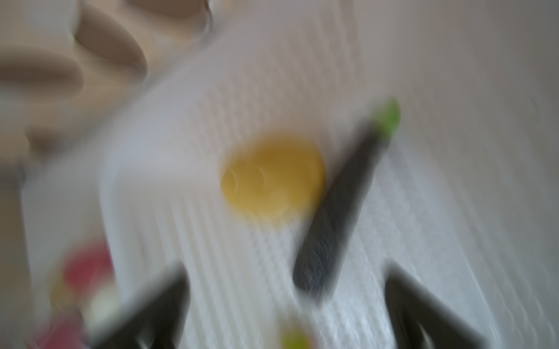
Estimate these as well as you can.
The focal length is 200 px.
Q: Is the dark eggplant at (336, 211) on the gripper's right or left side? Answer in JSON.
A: {"value": "right"}
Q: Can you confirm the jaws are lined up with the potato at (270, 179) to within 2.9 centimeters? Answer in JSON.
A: {"value": true}
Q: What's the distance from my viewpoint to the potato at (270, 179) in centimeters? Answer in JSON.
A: {"value_cm": 15}
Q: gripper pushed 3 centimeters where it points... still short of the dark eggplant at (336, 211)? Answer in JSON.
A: {"value": true}
